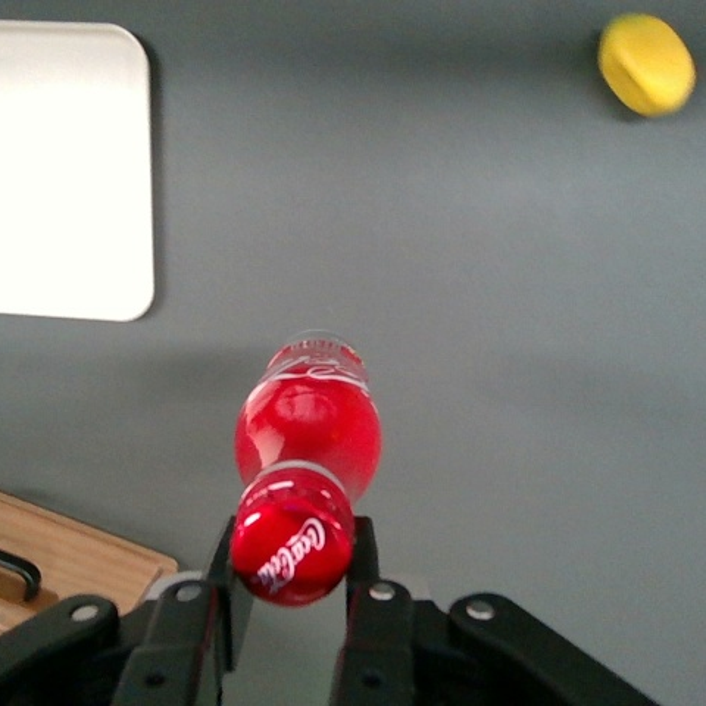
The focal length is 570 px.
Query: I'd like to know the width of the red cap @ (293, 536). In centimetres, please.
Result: About 3 cm.
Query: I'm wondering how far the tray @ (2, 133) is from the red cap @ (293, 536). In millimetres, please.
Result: Roughly 569 mm in a straight line.
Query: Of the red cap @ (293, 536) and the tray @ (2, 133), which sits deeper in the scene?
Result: The tray is the more distant one.
